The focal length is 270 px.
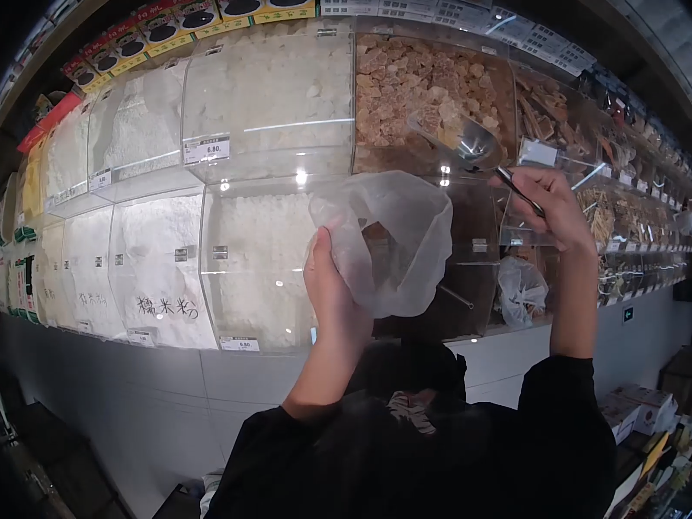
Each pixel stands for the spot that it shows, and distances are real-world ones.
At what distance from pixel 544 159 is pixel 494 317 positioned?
0.501 meters

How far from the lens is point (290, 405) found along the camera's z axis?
0.327 m

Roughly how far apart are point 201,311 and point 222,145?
37.5 cm

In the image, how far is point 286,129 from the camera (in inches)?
18.31

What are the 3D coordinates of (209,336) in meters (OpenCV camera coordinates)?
(-0.333, 0.182, 0.569)

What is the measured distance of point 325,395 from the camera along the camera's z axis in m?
0.305

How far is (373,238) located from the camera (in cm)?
53.2

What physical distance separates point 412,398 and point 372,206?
298 millimetres

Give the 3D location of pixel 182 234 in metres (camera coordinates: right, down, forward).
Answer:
(-0.393, -0.061, 0.554)

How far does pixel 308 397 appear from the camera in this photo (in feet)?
1.017

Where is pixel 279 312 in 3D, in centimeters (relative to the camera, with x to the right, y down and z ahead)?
(-16.5, 13.0, 63.7)

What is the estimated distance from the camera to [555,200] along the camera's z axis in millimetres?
218

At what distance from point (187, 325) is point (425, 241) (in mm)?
570

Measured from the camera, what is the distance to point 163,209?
0.555 metres

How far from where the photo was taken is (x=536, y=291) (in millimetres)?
636

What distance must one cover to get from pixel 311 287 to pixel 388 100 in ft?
1.281

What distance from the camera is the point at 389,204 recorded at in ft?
1.233
